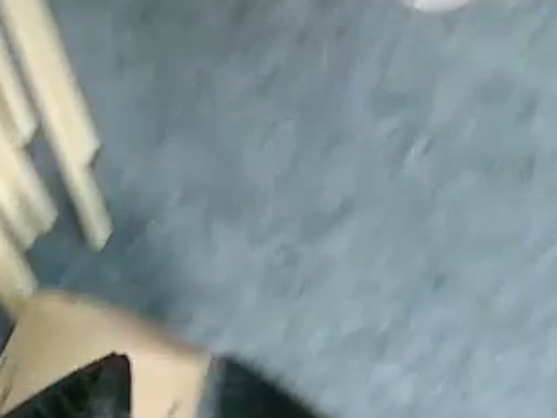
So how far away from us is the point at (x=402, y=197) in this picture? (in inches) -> Roughly 10.1 in from the viewpoint.
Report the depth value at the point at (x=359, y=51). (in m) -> Approximately 0.248 m.
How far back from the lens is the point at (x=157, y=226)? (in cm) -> Around 24.6 cm.
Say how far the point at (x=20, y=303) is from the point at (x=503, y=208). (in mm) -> About 152 mm, straight-line.
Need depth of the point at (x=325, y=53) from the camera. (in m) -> The point at (x=325, y=53) sits about 0.246 m away.
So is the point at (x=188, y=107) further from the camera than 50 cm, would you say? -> no
